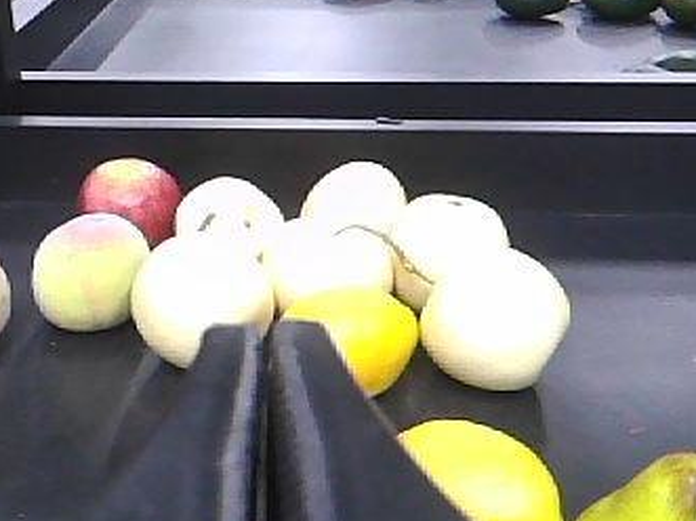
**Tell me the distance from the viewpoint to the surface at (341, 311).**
596 millimeters from the camera.

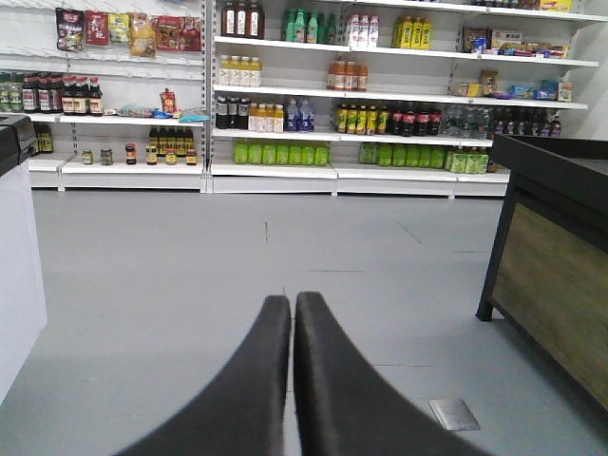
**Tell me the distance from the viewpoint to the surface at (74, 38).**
3012 millimeters from the camera.

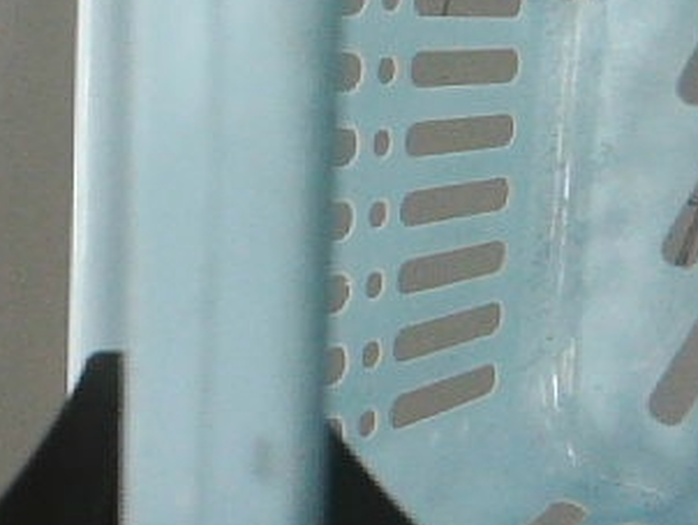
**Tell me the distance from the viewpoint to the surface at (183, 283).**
83 millimeters from the camera.

